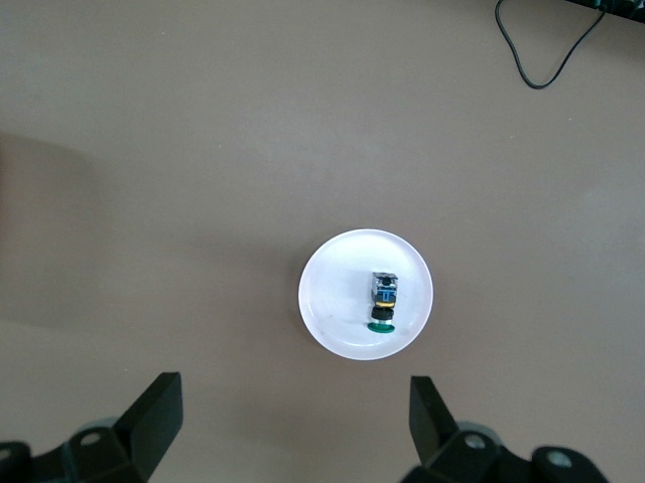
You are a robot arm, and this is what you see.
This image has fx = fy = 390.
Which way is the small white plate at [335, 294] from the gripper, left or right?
Right for the small white plate.
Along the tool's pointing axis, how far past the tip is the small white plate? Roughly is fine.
Estimated 38 cm.
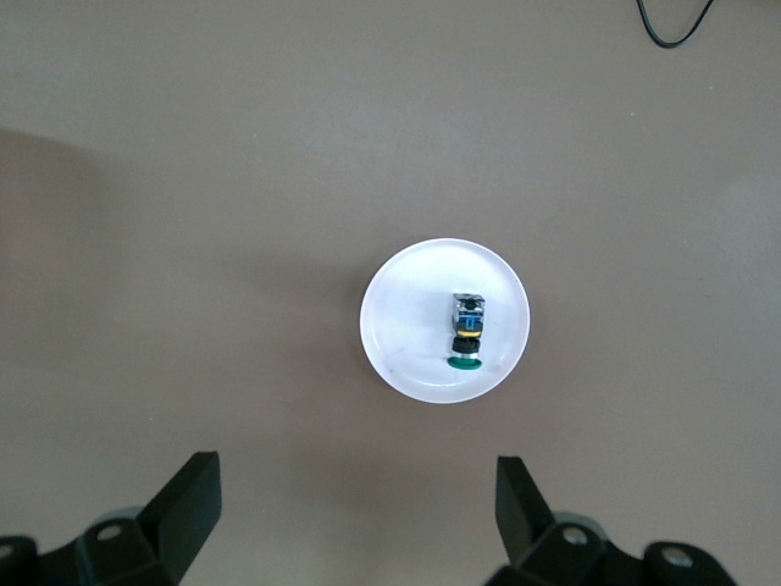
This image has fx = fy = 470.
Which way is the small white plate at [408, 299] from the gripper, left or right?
Right for the small white plate.
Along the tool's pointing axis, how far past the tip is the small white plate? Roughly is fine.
Estimated 37 cm.
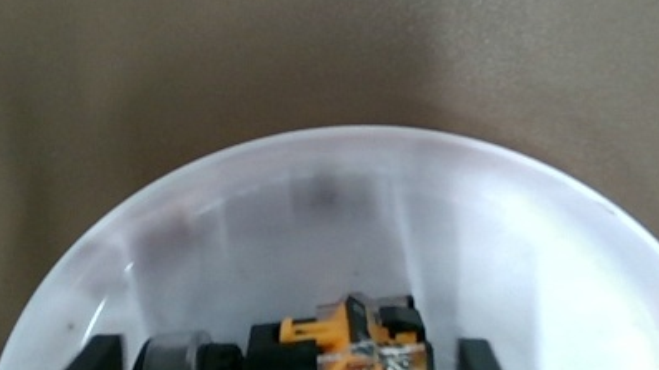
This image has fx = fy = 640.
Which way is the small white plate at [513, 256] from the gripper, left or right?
Right for the small white plate.
